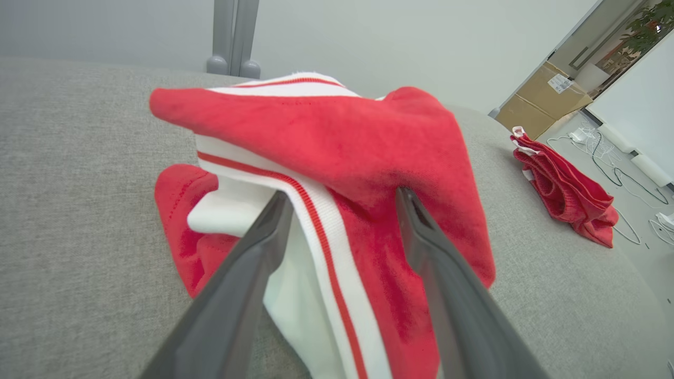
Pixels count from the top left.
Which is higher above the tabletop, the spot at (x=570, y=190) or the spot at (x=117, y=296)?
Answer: The spot at (x=570, y=190) is higher.
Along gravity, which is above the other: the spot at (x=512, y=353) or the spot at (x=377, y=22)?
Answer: It's the spot at (x=512, y=353).
